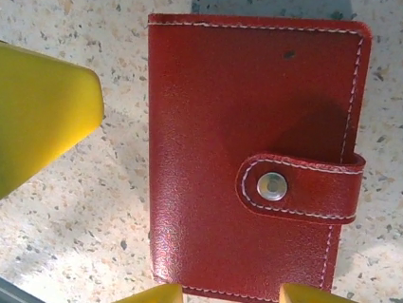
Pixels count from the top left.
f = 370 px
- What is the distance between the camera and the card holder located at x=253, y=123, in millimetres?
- 121 millimetres
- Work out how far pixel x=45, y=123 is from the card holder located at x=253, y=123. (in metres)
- 0.062 metres
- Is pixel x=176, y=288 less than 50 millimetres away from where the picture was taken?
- nope
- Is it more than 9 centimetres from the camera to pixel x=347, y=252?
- yep
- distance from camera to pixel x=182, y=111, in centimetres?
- 12.8 centimetres
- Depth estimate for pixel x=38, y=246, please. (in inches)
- 8.1 inches
